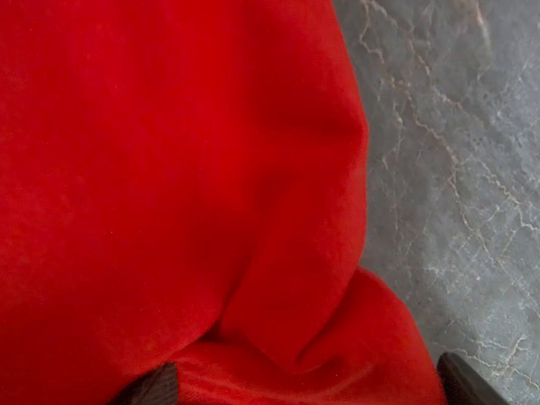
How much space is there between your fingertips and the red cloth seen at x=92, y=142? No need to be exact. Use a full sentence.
The separation between the fingertips and the red cloth seen at x=92, y=142 measures 0.08 m.
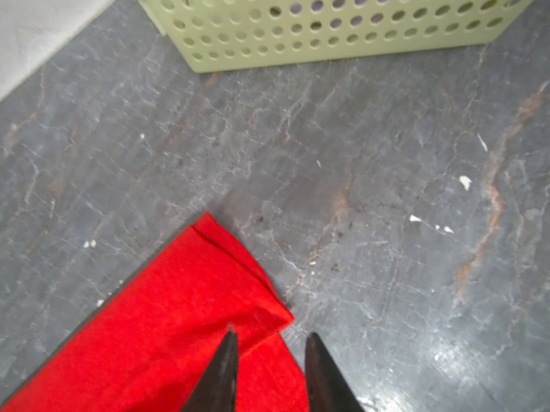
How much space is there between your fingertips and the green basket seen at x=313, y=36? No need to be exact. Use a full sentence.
The separation between the fingertips and the green basket seen at x=313, y=36 measures 0.21 m.
